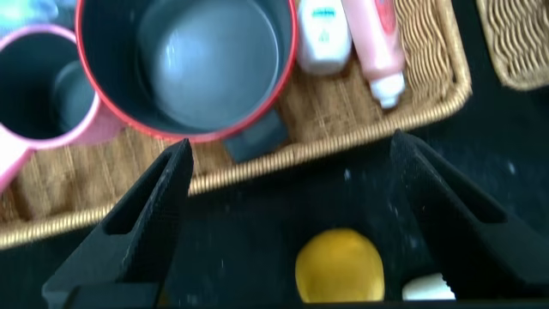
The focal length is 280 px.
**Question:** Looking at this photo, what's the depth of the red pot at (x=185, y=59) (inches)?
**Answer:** about 9.0 inches

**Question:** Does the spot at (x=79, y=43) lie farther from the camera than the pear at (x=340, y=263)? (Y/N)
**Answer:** N

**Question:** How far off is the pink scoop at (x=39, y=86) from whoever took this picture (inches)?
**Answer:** about 8.7 inches

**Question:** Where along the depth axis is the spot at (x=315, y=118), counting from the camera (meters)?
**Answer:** about 0.255 meters

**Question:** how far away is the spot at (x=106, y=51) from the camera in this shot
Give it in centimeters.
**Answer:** about 19.8 centimeters

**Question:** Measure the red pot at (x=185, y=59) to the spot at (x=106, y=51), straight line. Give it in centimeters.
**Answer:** about 5.7 centimeters

